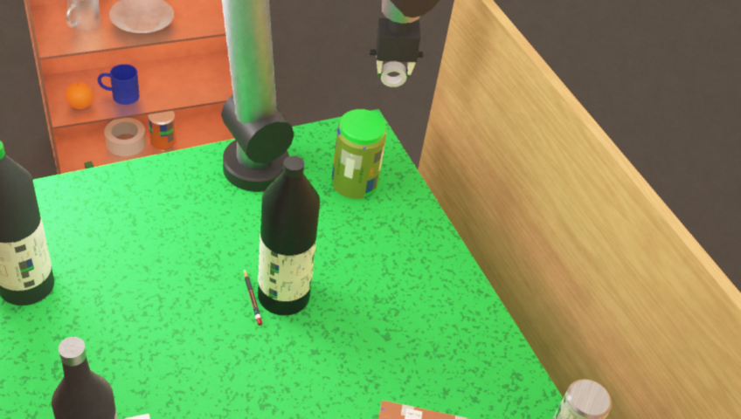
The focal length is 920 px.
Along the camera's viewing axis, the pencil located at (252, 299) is 1.53 meters out.
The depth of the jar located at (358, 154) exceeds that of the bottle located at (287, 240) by 0.25 meters.
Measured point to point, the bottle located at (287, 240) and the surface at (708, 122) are 2.14 meters apart.
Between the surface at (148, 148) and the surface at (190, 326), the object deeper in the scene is the surface at (148, 148).
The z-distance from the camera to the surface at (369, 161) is 1.65 meters.
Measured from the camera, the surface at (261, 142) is 1.62 meters away.
